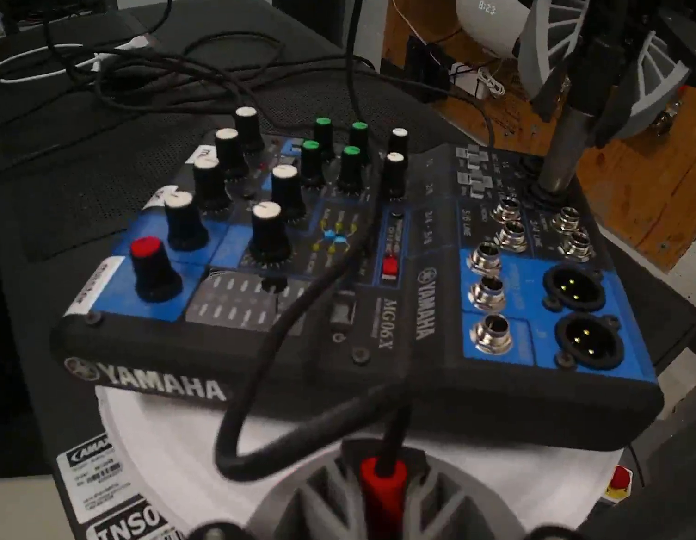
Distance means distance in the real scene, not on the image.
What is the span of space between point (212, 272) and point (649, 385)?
0.14m

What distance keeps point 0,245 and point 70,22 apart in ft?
1.21

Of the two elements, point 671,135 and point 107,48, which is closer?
point 107,48

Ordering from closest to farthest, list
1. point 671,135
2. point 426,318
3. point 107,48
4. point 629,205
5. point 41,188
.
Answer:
1. point 426,318
2. point 41,188
3. point 107,48
4. point 671,135
5. point 629,205

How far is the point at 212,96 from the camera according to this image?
14.17 inches

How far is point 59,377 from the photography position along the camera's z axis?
0.18 m

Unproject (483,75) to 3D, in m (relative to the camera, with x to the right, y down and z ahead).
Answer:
(0.391, -0.577, 1.314)

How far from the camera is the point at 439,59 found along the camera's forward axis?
143.0 centimetres

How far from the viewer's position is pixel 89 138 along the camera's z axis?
302mm

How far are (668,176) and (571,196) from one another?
104.7 cm

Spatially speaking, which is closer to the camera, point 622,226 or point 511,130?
point 622,226

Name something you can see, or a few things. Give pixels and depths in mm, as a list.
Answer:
- blue-and-black mixer (373,282): 157 mm

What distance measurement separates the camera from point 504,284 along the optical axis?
14.5 centimetres

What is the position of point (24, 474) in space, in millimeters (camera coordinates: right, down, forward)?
(-593, 355, 731)

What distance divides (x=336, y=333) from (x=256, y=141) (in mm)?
115

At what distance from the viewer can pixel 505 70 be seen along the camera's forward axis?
126.4 centimetres

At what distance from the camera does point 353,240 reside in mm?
171

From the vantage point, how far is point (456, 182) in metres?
0.20
